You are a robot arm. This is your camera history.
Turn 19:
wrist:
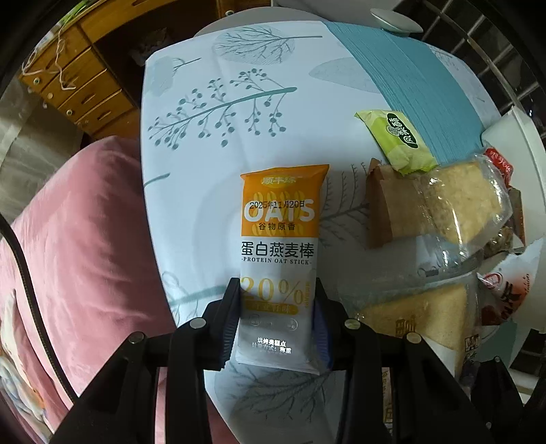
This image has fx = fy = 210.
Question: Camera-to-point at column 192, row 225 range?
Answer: 5 inches

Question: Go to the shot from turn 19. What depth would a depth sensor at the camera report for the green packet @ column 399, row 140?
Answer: 5 inches

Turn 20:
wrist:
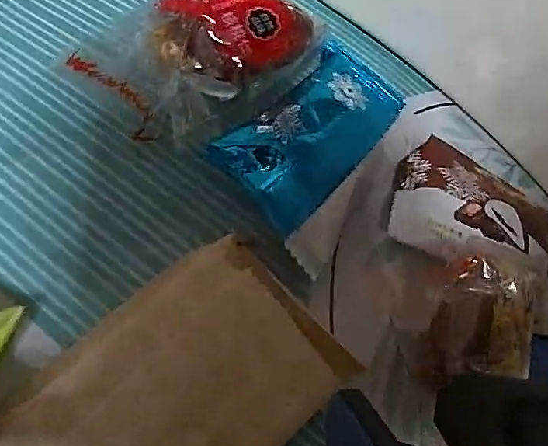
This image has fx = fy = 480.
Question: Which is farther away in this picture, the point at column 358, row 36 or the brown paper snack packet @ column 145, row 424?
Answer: the point at column 358, row 36

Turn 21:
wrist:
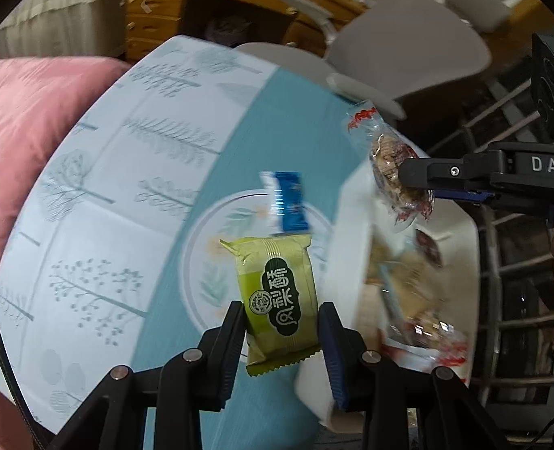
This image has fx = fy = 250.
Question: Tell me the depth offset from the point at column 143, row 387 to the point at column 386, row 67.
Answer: 21 inches

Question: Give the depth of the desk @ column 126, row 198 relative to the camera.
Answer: 10 inches

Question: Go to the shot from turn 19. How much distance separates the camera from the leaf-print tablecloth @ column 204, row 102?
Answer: 6 inches

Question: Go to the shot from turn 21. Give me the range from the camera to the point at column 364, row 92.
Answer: 18 inches

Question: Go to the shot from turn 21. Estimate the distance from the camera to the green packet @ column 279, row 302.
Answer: 4 inches

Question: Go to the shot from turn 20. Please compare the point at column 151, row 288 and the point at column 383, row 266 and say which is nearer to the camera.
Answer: the point at column 151, row 288

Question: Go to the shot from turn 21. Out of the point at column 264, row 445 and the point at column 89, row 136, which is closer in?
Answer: the point at column 264, row 445

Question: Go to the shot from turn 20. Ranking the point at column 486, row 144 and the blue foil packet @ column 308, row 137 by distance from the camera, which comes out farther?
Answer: the point at column 486, row 144

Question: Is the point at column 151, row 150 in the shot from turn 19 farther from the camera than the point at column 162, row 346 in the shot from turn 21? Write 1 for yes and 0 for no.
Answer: 0

